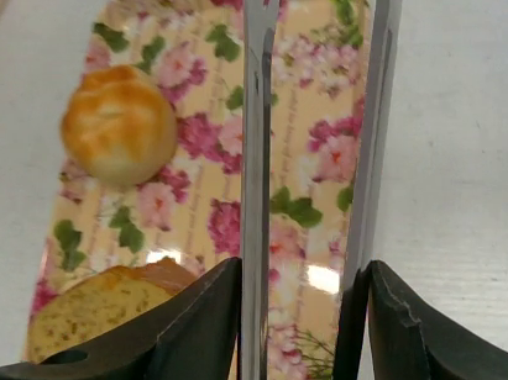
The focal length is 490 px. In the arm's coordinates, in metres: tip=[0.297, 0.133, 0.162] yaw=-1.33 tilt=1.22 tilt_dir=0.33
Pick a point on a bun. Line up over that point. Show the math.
Bun: at (119, 132)
Where the gripper would land: (371, 323)
Gap right in the image ≈ -0.146 m
Gap up in the image ≈ 0.113 m
Image right, in the arm's axes = (cos(yaw), sin(yaw)) = (cos(-1.33), sin(-1.33)) = (0.238, -0.971)
Image up, in the arm's axes = (-sin(yaw), cos(yaw)) = (0.971, 0.238)
Move = gap right · image right + gap up · image up = -0.146 · (0.238, -0.971) + 0.113 · (0.971, 0.238) = (0.075, 0.169) m
New position = tip + move = (0.297, 0.133) + (0.075, 0.169) = (0.372, 0.302) m
Distance to move = √(0.075² + 0.169²) = 0.185 m
Lined up before moving (within 0.02 m)? 0.185 ≥ 0.02, so no
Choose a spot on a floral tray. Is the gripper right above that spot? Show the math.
Floral tray: at (182, 36)
Where the gripper would land: (371, 323)
Gap right in the image ≈ -0.135 m
Gap up in the image ≈ 0.213 m
Image right, in the arm's axes = (cos(yaw), sin(yaw)) = (cos(-1.33), sin(-1.33)) = (0.238, -0.971)
Image up, in the arm's axes = (-sin(yaw), cos(yaw)) = (0.971, 0.238)
Move = gap right · image right + gap up · image up = -0.135 · (0.238, -0.971) + 0.213 · (0.971, 0.238) = (0.175, 0.182) m
New position = tip + move = (0.297, 0.133) + (0.175, 0.182) = (0.472, 0.315) m
Distance to move = √(0.175² + 0.182²) = 0.252 m
Lined up (within 0.02 m)? 0.252 ≥ 0.02, so no
